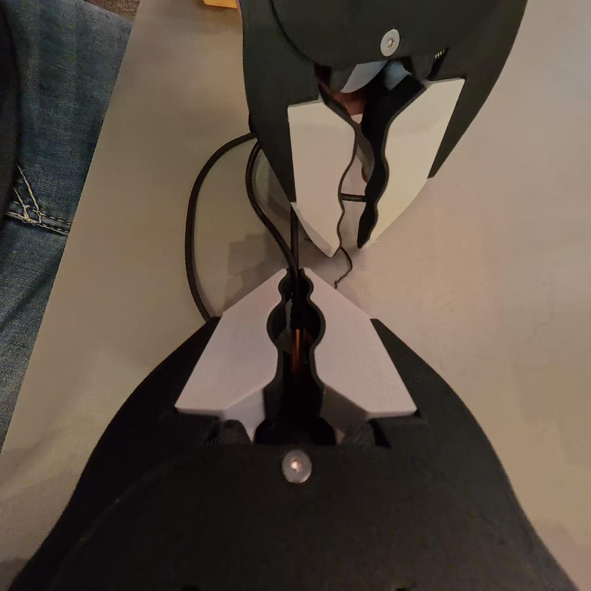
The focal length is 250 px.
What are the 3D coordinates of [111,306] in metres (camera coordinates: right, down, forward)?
(-0.112, 0.007, 0.150)

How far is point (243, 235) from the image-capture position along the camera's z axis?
0.17 m

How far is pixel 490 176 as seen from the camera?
202 millimetres

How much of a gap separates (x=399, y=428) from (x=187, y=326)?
12.9 centimetres

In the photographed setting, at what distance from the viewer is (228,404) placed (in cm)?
6.5

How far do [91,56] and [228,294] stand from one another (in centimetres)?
26.3

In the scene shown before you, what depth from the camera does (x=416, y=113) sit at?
3.85 inches

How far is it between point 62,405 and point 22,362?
86 mm

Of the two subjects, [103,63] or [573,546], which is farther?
[103,63]

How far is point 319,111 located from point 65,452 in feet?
0.66

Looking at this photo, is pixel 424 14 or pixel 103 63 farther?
pixel 103 63

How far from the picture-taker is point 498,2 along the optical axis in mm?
76

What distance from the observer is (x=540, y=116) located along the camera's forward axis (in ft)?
0.74

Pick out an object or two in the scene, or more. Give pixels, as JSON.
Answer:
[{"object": "doubled-over black USB cable", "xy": [190, 223]}]

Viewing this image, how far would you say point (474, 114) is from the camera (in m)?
0.10

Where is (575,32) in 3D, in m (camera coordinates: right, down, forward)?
(0.299, -0.281, 0.265)

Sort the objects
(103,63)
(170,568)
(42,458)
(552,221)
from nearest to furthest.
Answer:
1. (170,568)
2. (42,458)
3. (552,221)
4. (103,63)

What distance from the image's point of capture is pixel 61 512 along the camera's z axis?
0.12m
